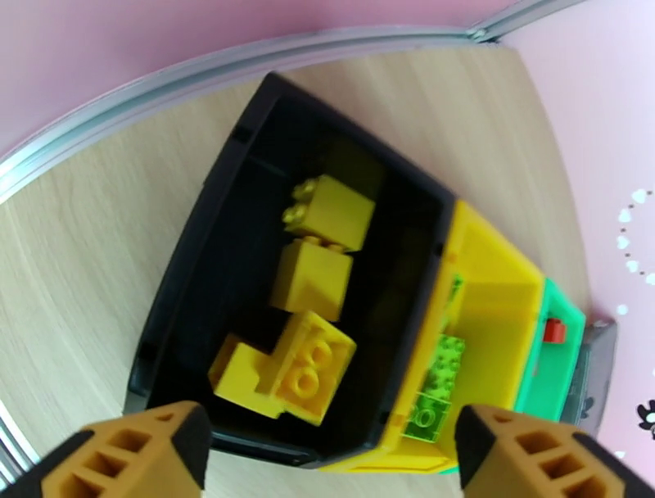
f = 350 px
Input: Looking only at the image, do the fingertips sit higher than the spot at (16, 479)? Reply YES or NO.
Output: YES.
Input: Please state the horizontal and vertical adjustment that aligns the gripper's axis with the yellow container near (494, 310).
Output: Right: 13.2 centimeters, down: 7.2 centimeters.
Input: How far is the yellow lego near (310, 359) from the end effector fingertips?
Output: 7.3 centimeters.
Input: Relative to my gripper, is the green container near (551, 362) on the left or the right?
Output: Right.
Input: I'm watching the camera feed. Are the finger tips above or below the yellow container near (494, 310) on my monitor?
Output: Below.
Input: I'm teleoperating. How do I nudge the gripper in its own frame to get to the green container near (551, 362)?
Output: Right: 22.9 centimeters, down: 14.8 centimeters, forward: 14.6 centimeters.
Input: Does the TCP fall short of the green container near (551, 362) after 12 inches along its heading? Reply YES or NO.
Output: NO.
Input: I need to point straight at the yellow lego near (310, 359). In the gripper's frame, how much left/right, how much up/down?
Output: Left: 1.2 centimeters, down: 3.5 centimeters.
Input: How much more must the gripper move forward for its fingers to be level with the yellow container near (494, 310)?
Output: 14.6 centimeters.
